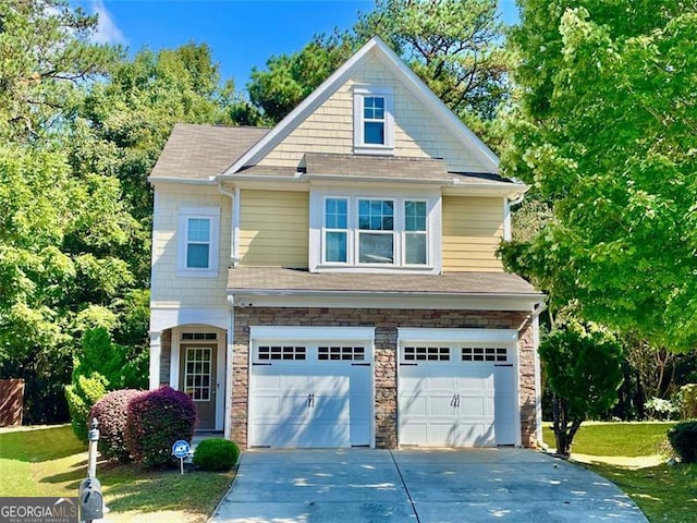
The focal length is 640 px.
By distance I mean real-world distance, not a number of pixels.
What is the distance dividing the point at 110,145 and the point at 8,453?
1286 centimetres

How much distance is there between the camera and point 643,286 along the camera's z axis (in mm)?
9250

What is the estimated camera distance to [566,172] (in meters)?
9.62

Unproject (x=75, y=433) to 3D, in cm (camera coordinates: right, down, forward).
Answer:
(-648, 407, 1522)

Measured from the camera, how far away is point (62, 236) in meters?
18.3

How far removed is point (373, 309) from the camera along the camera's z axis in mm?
13742

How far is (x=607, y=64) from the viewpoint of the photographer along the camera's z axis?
8.85 meters

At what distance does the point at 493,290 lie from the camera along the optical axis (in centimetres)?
1395

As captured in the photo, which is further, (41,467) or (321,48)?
(321,48)

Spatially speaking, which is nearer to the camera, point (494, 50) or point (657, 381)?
point (657, 381)

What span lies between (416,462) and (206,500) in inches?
168

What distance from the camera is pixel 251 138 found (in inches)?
763

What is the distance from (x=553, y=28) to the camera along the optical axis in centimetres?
1060

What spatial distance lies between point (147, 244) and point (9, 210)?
706 centimetres

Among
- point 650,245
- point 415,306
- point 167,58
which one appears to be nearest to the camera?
point 650,245

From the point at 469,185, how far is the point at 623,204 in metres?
6.48

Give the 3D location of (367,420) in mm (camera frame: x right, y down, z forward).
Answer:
(403, 3349, 13539)

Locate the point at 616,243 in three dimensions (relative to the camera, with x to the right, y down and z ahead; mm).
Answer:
(3647, -244, 8703)

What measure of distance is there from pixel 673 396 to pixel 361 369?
12096mm

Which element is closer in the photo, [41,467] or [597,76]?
[597,76]

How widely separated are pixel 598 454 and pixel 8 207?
55.6 ft

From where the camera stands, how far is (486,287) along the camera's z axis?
1416 cm

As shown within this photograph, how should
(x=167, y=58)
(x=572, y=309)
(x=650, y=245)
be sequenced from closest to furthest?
1. (x=650, y=245)
2. (x=572, y=309)
3. (x=167, y=58)
